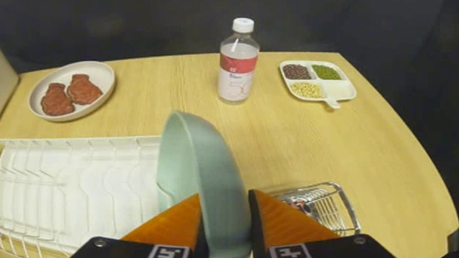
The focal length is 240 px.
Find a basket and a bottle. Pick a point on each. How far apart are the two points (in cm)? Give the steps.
Basket: at (323, 205), depth ≈ 28.7 cm
Bottle: at (238, 62), depth ≈ 37.7 cm
Gap across the image ≈ 26.4 cm
Depth gap = 37.7 - 28.7 = 9.0 cm
Distance = √(gap across the image² + depth gap²) = √(26.4² + 9.0²) = 27.9 cm
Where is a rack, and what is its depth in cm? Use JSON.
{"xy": [54, 190], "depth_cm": 28.0}
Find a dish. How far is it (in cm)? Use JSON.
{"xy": [71, 90], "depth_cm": 43.0}
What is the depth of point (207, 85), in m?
0.50
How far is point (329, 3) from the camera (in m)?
0.53
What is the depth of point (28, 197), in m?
0.26
